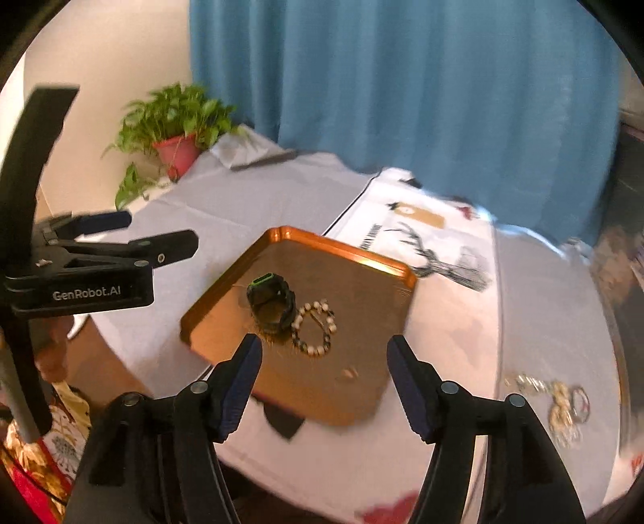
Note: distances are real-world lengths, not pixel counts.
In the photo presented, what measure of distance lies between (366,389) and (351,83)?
2.130 feet

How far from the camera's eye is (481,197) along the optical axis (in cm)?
48.6

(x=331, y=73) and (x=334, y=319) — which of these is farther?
(x=331, y=73)

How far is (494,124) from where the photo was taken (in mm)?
369

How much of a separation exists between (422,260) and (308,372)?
0.848 feet

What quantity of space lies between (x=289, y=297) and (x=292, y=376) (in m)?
0.10

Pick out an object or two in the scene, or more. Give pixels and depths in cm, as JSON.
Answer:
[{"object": "tray", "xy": [354, 258], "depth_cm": 38.5}, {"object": "deer-print runner", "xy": [438, 250], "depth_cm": 40.9}]

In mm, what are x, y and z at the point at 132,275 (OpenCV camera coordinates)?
(-78, 1, 80)

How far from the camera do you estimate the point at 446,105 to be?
38.6 cm

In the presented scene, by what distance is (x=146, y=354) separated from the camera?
251 mm

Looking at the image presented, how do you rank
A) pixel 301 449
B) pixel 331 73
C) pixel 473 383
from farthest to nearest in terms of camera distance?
pixel 331 73, pixel 473 383, pixel 301 449

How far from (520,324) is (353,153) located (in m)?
0.55

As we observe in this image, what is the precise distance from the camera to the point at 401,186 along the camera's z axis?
0.59 meters

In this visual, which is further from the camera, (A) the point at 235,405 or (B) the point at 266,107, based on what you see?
(B) the point at 266,107

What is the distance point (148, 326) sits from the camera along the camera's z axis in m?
0.28

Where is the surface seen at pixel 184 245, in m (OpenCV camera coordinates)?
(-0.085, -0.017, 0.135)

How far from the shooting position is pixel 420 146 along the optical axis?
52.4 centimetres

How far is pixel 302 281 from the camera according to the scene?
1.156 ft
